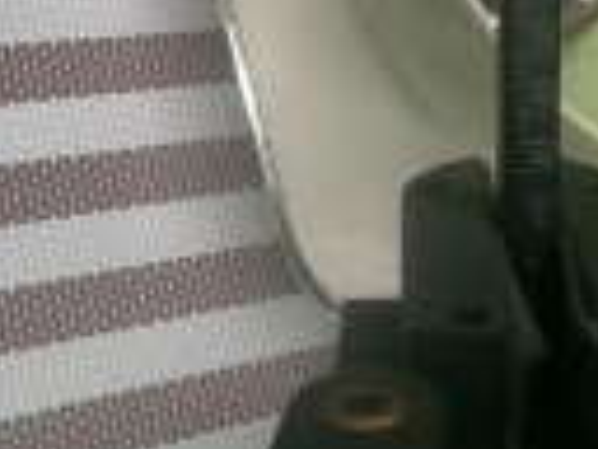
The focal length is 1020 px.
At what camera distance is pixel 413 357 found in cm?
7.8

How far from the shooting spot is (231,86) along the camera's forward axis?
210mm

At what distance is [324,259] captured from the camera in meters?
0.210

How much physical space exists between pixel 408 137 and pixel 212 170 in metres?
0.044

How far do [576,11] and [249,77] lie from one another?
6.9 centimetres

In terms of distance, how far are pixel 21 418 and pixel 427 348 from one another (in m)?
0.127

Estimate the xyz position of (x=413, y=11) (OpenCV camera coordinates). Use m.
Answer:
(0.020, -0.037, 0.173)

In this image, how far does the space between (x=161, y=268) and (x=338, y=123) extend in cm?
4.8

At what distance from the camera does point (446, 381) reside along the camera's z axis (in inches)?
3.07

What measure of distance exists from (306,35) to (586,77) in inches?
2.66

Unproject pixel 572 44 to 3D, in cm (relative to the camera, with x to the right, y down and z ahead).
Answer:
(6.4, -4.2, 23.0)

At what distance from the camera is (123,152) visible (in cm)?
20.0

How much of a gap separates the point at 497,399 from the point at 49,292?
129 mm

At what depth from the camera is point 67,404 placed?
19.0 cm

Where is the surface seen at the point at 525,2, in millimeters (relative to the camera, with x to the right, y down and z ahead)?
(20, -20, 87)

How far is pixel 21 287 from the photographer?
0.190m

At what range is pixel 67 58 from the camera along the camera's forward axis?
0.198 meters

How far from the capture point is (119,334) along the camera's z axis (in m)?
0.196
